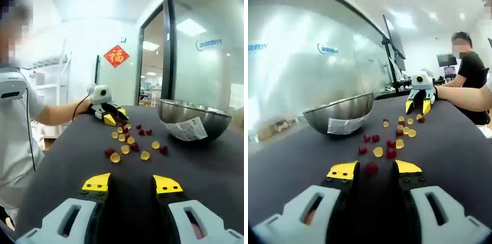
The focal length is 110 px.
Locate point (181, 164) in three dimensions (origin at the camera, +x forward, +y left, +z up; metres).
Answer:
(0.145, -0.095, -0.069)

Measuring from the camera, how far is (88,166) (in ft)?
0.450

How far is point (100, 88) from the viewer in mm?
370

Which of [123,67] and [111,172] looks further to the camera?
[123,67]

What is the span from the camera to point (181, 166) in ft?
0.458

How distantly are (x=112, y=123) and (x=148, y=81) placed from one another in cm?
181.9

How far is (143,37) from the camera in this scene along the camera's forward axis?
155.9cm

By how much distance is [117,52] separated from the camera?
1653mm

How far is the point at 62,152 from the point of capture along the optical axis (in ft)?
0.527

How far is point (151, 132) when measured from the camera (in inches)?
10.43

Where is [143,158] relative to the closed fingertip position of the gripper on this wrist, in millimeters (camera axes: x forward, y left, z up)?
(38, -13, -1)

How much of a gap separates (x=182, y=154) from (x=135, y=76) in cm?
183.6

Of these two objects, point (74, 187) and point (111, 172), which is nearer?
point (74, 187)

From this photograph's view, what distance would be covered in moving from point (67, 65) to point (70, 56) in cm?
21.2

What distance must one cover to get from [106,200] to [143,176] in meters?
0.075

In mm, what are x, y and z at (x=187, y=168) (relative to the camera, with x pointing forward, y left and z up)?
(134, -101, -72)

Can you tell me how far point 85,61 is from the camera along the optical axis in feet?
5.656

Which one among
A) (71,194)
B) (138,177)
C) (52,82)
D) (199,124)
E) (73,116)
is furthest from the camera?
(52,82)

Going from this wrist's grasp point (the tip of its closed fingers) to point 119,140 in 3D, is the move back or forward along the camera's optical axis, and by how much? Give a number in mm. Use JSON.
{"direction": "forward", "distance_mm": 101}

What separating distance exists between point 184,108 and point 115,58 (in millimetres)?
1917

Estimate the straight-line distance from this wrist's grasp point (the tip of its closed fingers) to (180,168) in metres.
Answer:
0.070

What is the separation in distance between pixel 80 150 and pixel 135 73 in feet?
6.108

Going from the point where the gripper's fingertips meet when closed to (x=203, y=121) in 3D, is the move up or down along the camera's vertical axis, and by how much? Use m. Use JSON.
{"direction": "up", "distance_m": 0.060}

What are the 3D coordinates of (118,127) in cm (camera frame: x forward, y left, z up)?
(30.1, 0.9, -1.5)

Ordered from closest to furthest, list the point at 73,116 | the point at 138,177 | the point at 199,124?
the point at 138,177, the point at 199,124, the point at 73,116

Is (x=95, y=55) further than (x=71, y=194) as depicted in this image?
Yes

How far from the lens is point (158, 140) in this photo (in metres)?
0.233
